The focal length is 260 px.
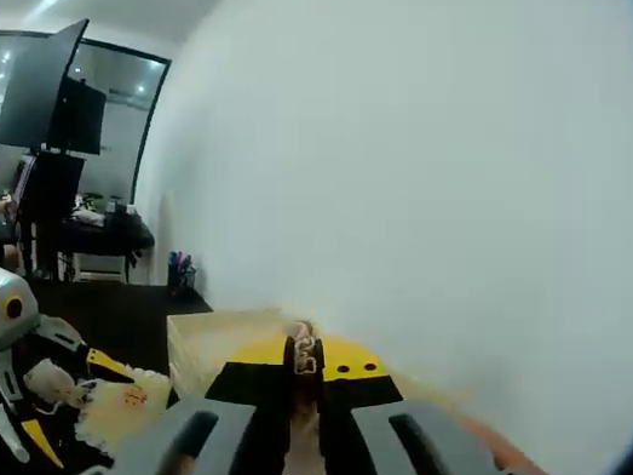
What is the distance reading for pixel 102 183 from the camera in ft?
5.610

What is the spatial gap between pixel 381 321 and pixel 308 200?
0.234 m

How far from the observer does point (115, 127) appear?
1.659 m

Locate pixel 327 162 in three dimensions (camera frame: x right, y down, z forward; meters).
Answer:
(0.018, -0.123, 0.413)

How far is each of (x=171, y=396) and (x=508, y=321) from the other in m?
0.483

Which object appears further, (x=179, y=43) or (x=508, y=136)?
(x=179, y=43)

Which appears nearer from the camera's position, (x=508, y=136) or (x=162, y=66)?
(x=508, y=136)

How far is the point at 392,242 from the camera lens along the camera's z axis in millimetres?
329

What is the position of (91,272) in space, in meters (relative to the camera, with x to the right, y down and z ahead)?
(-2.132, 0.384, 1.726)

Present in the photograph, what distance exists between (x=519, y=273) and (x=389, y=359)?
0.671 feet

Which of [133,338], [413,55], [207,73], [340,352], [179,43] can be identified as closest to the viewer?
[340,352]

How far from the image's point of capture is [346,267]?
1.241ft

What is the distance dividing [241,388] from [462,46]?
42.8 centimetres

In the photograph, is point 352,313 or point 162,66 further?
point 162,66

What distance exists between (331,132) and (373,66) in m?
0.142

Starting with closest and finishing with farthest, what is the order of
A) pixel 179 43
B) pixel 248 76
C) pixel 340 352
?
pixel 340 352, pixel 248 76, pixel 179 43

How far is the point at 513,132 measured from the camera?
215 millimetres

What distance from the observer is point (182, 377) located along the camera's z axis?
294 mm

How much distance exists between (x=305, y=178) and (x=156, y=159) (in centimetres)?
141.7

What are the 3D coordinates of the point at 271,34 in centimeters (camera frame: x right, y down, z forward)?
(-12.9, -59.8, 57.6)

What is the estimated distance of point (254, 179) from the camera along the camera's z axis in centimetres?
55.6

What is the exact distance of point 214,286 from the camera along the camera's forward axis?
66.5 cm

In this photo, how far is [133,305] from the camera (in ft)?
1.735
